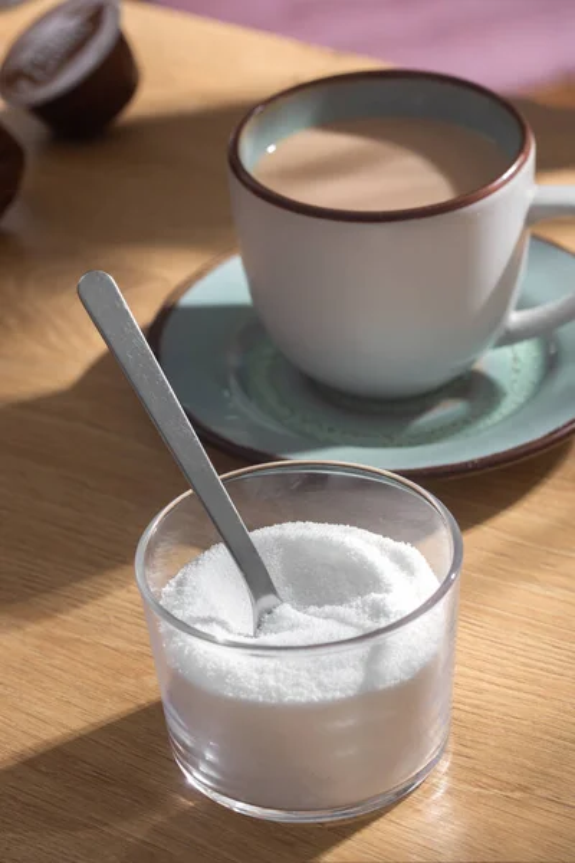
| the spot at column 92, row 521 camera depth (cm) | 54 |
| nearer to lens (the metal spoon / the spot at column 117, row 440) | metal spoon |
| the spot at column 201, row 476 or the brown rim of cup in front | spot at column 201, row 476 |
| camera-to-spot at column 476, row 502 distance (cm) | 53 |
